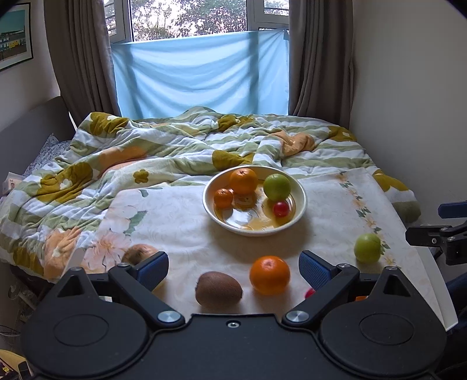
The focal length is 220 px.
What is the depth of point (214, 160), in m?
0.83
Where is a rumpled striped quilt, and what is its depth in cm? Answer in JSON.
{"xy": [174, 152], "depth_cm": 94.4}
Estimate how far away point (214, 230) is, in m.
0.38
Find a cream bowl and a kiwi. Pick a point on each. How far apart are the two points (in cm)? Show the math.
Cream bowl: pixel (300, 201), depth ≈ 39.8 cm
Kiwi: pixel (218, 288), depth ≈ 26.0 cm
Difference across the image ≈ 18.3 cm
Depth difference = 39.8 − 26.0 = 13.8 cm
Straight-line distance = √(difference across the image² + depth difference²) = √(18.3² + 13.8²) = 22.9 cm
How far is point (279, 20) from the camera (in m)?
1.06
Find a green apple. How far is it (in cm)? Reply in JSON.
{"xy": [276, 187], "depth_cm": 39.7}
